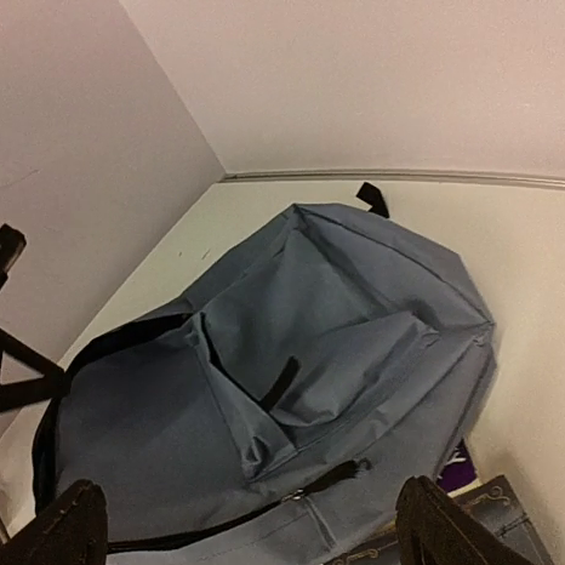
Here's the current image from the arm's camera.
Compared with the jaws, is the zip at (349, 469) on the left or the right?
right
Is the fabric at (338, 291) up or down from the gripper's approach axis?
down
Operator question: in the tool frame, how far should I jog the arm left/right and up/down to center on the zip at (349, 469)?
59 millimetres right, 126 millimetres down
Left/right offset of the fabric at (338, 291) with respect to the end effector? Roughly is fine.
76 millimetres right
